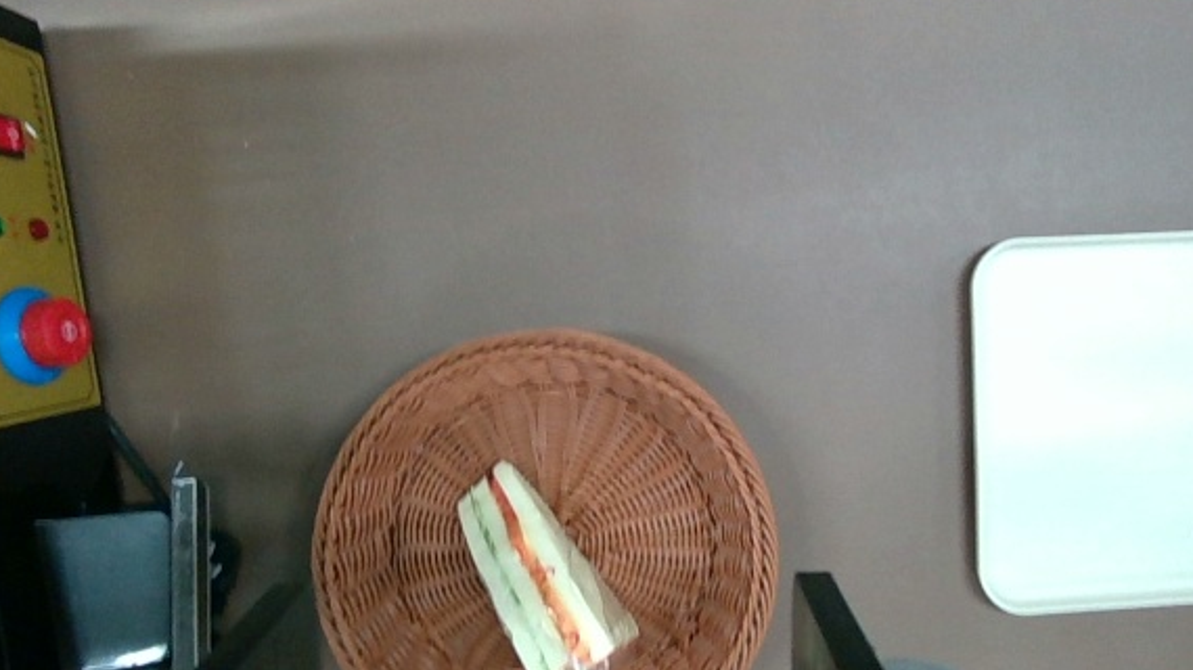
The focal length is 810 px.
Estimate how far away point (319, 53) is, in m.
0.549
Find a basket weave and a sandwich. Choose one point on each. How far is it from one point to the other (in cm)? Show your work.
Basket weave: at (633, 455), depth: about 55.1 cm
Sandwich: at (564, 618), depth: about 45.7 cm
Offset in the image plane: about 8.4 cm
Depth offset = 55.1 - 45.7 = 9.4 cm
Total distance = sqrt(offset in the image plane^2 + depth offset^2) = sqrt(8.4^2 + 9.4^2) = 12.6 cm
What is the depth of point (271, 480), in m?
0.558
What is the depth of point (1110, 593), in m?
0.581
